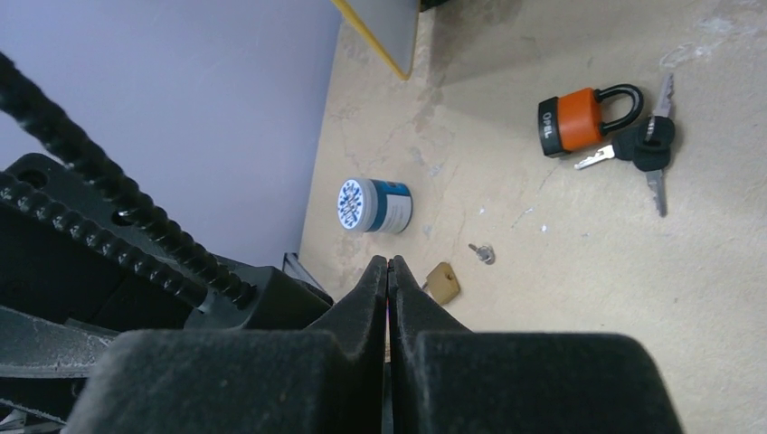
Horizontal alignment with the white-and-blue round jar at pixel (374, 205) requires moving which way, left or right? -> Left
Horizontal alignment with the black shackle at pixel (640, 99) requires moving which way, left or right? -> Right
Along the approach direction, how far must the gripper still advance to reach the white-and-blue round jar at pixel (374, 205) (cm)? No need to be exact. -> Approximately 21 centimeters
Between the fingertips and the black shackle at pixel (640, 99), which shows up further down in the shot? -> The fingertips
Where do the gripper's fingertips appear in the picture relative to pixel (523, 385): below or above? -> Above
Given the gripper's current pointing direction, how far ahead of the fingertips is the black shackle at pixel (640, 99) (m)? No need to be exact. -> Approximately 0.15 meters
